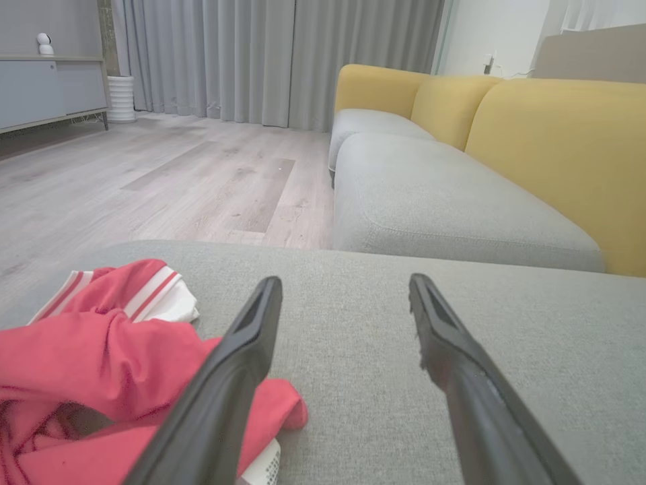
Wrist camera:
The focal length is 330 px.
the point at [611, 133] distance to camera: 29.1 inches
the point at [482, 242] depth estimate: 25.0 inches
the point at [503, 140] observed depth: 48.8 inches
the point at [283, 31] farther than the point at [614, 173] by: 102.2 inches
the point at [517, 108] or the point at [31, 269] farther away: the point at [517, 108]
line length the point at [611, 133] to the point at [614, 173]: 4.2 inches
